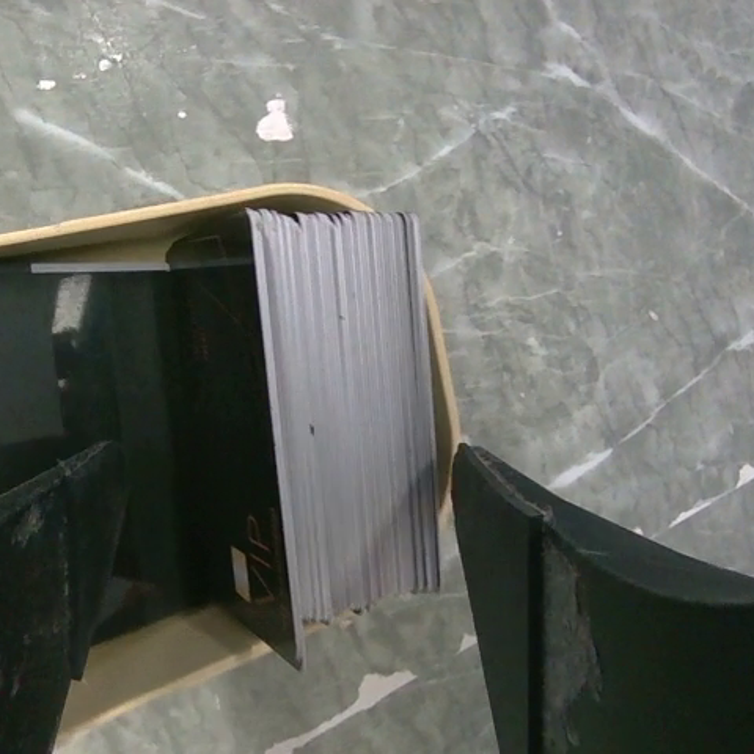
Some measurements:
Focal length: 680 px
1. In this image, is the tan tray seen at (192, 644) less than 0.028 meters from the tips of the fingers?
No
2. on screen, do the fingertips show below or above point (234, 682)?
Above
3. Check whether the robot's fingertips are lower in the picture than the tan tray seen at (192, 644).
No
